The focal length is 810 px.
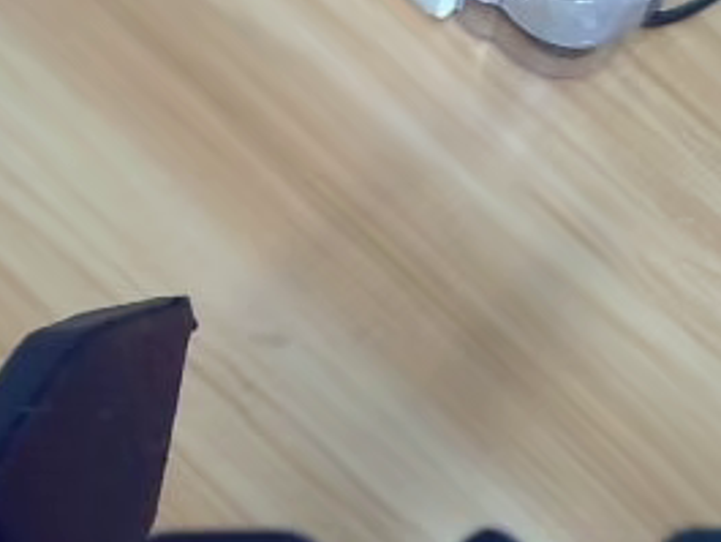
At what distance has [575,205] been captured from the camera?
344mm

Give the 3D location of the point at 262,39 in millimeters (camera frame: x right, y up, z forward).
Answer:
(-40, 98, 367)

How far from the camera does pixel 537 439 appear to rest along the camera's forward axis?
316 mm

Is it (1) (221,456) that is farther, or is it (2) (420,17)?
(2) (420,17)

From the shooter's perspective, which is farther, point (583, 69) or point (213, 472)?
point (583, 69)

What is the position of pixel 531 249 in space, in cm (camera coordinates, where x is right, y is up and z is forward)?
(7.3, 1.0, 33.9)

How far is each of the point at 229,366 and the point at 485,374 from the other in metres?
0.101

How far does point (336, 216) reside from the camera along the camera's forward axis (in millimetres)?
344

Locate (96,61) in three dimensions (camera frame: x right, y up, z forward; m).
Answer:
(-0.107, 0.085, 0.364)

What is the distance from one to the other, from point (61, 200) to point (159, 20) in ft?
0.288

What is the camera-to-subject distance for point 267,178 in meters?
0.349

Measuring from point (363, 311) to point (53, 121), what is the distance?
5.79 inches

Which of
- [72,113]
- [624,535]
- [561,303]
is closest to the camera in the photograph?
[624,535]

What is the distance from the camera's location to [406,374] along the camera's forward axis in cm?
32.4

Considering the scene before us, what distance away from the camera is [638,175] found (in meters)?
0.348

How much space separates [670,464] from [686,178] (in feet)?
0.418

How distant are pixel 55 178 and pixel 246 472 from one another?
0.462 ft

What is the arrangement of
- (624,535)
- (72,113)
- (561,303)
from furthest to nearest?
(72,113), (561,303), (624,535)

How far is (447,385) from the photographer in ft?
1.059

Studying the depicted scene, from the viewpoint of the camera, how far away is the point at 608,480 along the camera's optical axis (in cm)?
31.1

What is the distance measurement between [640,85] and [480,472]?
18.9 centimetres

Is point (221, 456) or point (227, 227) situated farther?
point (227, 227)

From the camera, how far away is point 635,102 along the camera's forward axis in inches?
14.10
